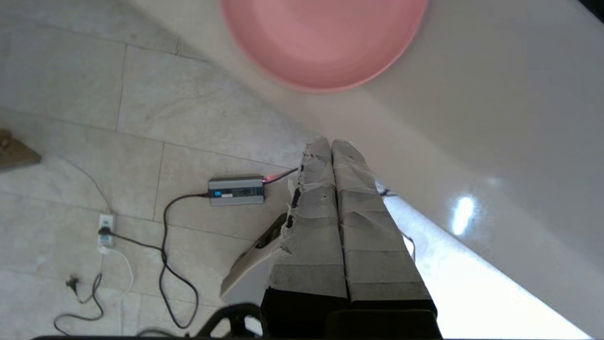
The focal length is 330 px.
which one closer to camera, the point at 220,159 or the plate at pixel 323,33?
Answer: the plate at pixel 323,33
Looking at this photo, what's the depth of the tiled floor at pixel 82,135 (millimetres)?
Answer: About 1236 mm from the camera.
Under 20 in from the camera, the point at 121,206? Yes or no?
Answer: no
